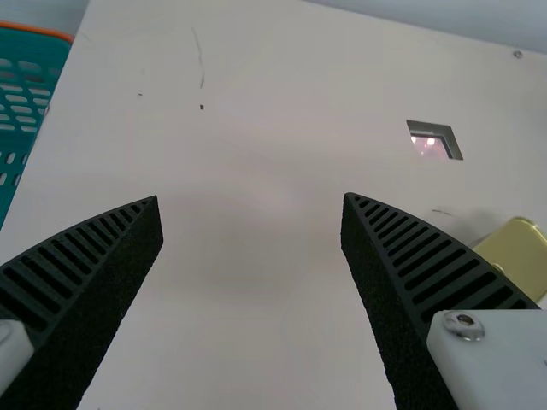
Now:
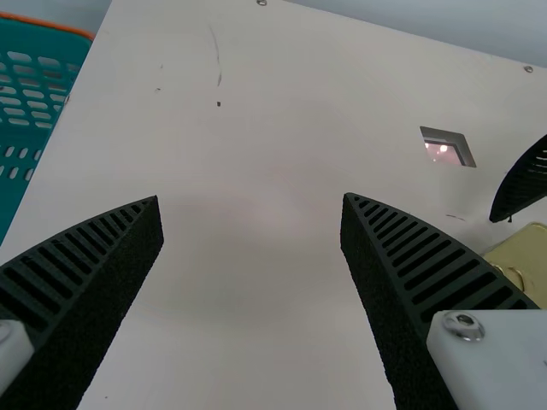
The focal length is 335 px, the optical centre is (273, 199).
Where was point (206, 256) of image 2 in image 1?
[194, 263]
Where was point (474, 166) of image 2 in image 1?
[461, 158]
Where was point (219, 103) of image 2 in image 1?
[202, 106]
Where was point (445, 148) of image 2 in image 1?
[433, 141]
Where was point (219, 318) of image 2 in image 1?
[209, 324]
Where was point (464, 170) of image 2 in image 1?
[451, 163]
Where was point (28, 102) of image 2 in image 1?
[12, 107]
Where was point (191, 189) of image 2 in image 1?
[177, 196]
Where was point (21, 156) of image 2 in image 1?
[9, 162]
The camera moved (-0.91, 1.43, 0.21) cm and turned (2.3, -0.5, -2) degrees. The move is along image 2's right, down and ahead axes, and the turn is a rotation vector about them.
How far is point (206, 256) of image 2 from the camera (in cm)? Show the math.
In image 1: (194, 263)
Lens distortion: small
Without the rotation = (194, 263) rotated by (-2.3, 0.5, 2) degrees = (194, 274)
Disparity in y = 274 − 256 = 18 px
Pixels from centre = 274 − 199 = 75 px
Depth = (focal length × move down − pixels from centre × move ahead) / disparity = (335 × 1.43 − 75 × 0.21) / 18 = (479.05 − 15.75) / 18 = 463.3 / 18 = 25.7 cm
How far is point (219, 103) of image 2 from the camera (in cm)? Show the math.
In image 1: (202, 106)
Lens distortion: small
Without the rotation = (202, 106) rotated by (-2.3, 0.5, 2) degrees = (209, 118)
Disparity in y = 118 − 103 = 15 px
Pixels from centre = 118 − 199 = -81 px
Depth = (focal length × move down − pixels from centre × move ahead) / disparity = (335 × 1.43 − (-81) × 0.21) / 15 = (479.05 − (-17.01)) / 15 = 496.06 / 15 = 33.1 cm
